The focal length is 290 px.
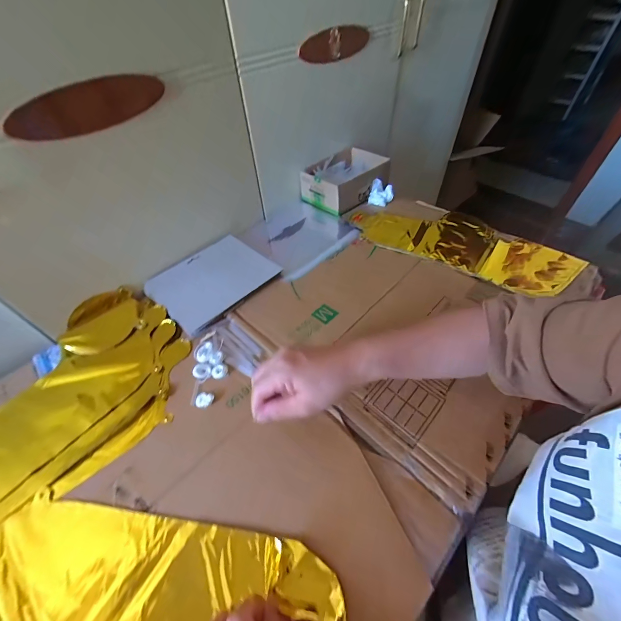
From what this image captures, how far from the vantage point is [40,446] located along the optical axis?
369 millimetres

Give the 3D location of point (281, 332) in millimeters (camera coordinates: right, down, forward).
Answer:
(-45, 35, 461)

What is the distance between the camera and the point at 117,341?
47.4 centimetres

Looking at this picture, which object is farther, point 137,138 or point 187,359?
point 137,138

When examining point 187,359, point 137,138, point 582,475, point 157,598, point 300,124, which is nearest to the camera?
point 582,475

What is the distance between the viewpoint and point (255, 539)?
296 millimetres

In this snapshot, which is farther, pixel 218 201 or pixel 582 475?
pixel 218 201

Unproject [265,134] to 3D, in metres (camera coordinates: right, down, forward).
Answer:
(-0.131, -0.520, 0.866)

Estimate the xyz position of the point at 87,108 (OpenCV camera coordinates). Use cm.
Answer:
(-28.9, -26.2, 38.2)

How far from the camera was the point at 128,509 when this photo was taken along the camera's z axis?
1.052 feet

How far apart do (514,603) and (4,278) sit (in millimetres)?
827

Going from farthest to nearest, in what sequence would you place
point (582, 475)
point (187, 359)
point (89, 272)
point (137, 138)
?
point (89, 272) > point (137, 138) > point (187, 359) > point (582, 475)

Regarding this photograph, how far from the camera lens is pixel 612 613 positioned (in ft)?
0.543

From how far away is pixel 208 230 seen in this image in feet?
2.296

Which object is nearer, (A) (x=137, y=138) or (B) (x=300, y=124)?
(A) (x=137, y=138)

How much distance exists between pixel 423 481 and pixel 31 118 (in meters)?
0.651

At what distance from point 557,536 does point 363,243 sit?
0.503 meters

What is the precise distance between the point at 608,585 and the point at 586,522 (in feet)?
0.111

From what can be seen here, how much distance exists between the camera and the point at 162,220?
656mm

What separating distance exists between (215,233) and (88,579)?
616 mm

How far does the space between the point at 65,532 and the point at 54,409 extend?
15.8 cm

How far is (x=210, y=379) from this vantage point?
1.371ft

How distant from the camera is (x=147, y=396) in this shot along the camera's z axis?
15.86 inches
